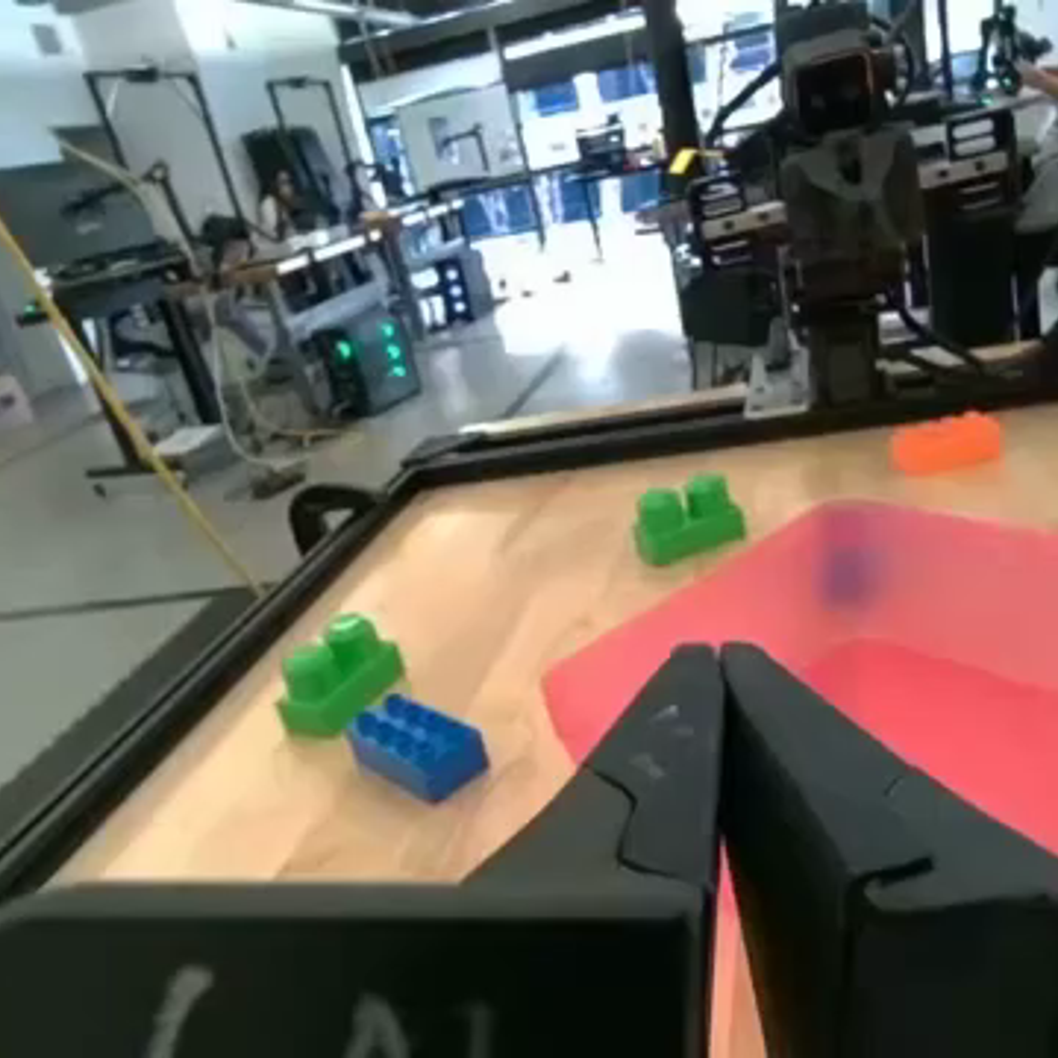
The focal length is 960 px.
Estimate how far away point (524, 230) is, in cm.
499.6
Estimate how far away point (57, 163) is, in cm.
450.5
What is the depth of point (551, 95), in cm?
473.3
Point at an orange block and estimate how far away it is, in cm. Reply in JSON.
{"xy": [938, 445], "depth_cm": 62.4}
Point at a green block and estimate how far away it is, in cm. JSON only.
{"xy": [345, 671], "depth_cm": 48.2}
